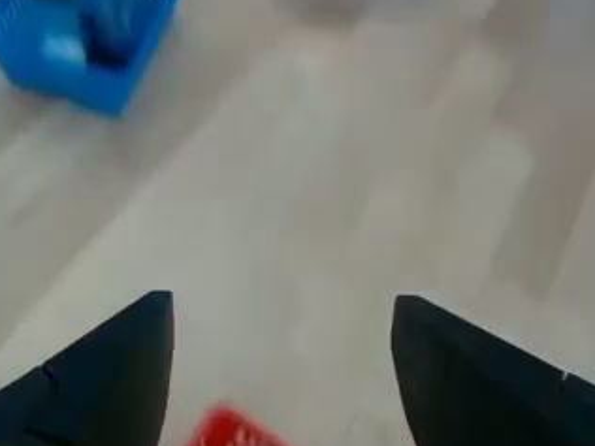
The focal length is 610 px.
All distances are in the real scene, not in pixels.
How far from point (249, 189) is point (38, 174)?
0.484 feet

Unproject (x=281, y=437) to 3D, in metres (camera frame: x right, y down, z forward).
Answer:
(-0.011, 0.126, 0.362)

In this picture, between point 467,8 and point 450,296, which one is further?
point 467,8

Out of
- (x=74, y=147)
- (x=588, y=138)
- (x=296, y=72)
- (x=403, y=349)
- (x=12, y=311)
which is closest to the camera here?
(x=403, y=349)

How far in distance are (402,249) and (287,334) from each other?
109 mm

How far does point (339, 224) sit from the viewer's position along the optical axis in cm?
44.2

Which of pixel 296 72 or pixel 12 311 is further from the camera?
pixel 296 72

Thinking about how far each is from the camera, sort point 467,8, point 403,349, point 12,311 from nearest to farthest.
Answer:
point 403,349 < point 12,311 < point 467,8

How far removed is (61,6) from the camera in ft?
1.309

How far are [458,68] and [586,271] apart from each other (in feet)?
0.654

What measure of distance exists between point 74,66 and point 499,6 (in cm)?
41.6

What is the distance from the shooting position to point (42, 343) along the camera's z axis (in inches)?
13.76

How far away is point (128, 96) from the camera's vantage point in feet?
1.410

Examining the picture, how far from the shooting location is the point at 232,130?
458mm

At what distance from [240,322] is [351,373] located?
0.077 metres

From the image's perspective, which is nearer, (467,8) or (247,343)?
(247,343)

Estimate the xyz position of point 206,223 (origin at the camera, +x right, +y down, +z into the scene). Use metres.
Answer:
(-0.064, 0.000, 0.416)

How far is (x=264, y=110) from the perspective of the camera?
47.5 centimetres

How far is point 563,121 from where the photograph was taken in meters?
0.550

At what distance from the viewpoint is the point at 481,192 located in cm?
48.9

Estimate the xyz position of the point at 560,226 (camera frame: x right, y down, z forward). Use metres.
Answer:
(0.198, 0.003, 0.492)

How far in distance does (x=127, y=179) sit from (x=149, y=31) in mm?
105

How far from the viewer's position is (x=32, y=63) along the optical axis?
1.290 ft
